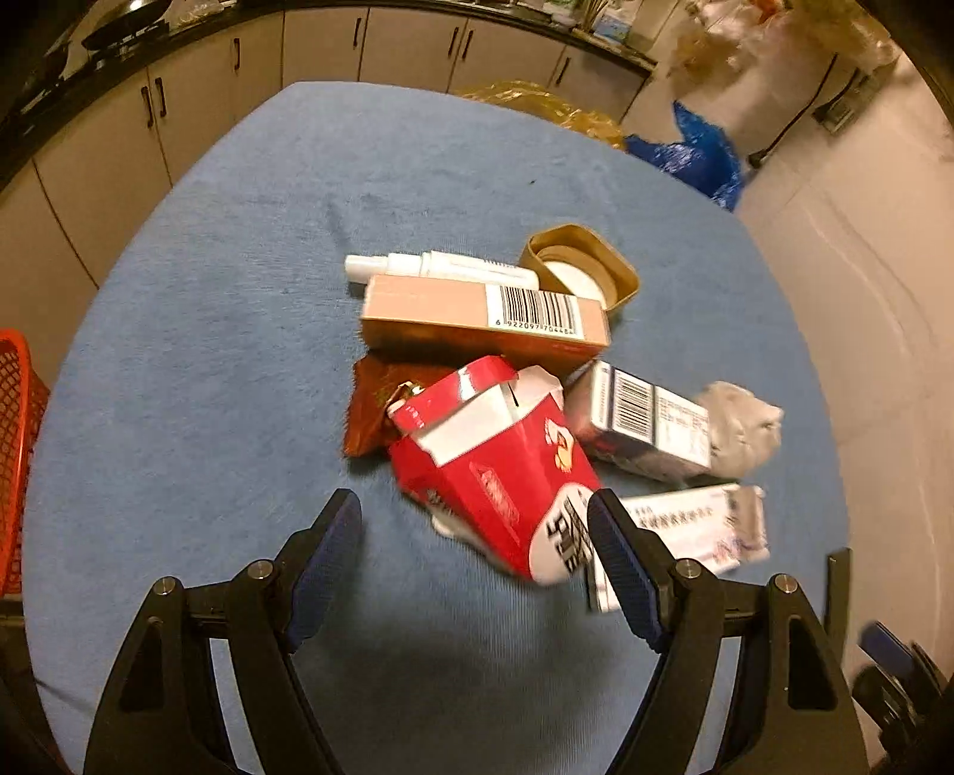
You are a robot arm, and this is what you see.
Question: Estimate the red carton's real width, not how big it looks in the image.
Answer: 0.06m.

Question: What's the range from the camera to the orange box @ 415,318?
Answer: 0.13m.

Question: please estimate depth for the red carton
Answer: 0.13m.

